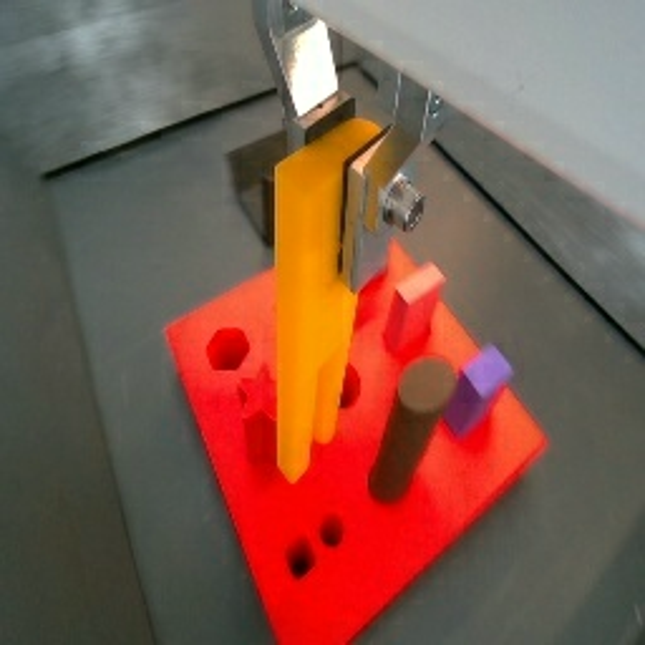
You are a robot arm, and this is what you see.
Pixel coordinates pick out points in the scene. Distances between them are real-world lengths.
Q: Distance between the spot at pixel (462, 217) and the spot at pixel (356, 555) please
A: About 0.36 metres apart.
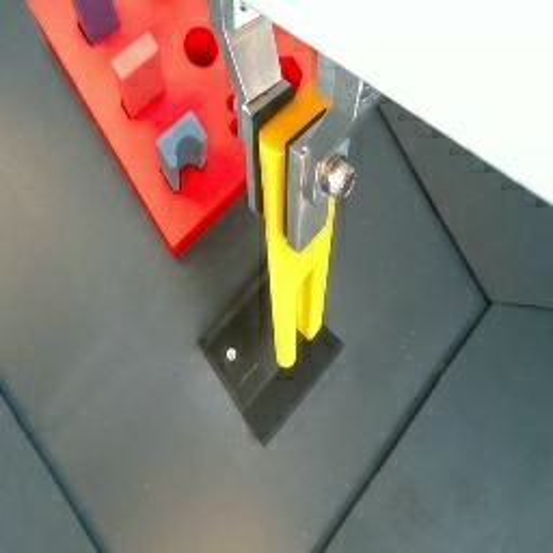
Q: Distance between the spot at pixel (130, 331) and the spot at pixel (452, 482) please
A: About 0.37 metres apart.
